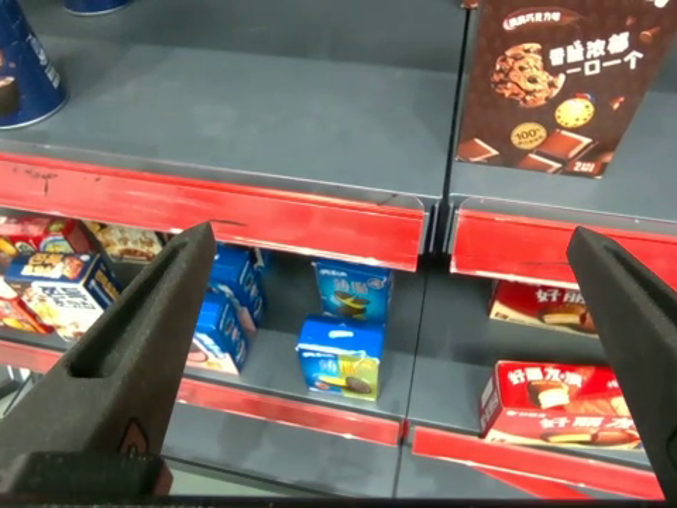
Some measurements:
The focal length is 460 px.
Q1. Tell me how far into the scene the spot at (480, 138) sits, measured from the camera.
A1. 10.7 in.

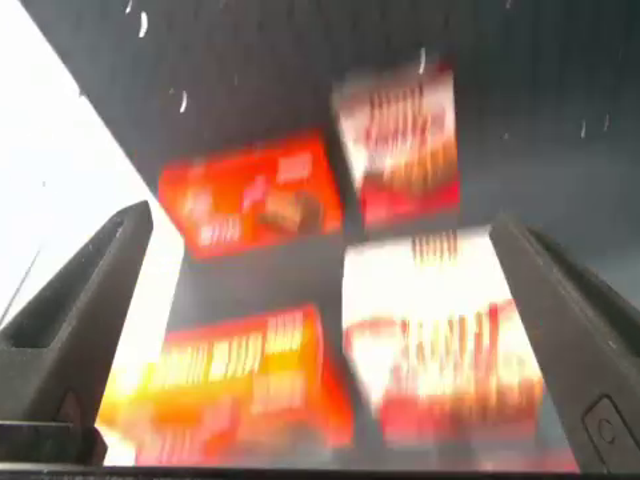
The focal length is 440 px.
Q2. Tell me how far into the scene the spot at (256, 304) sits, measured from the camera.
A2. 16.8 in.

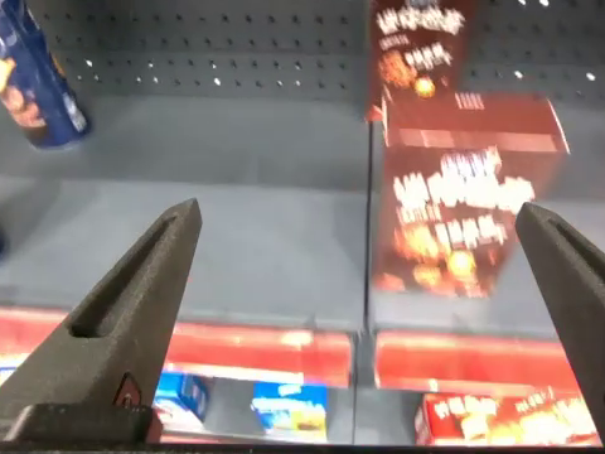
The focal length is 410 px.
Q3. Tell me how far into the scene the spot at (193, 304) sits, measured from the camera.
A3. 13.0 in.

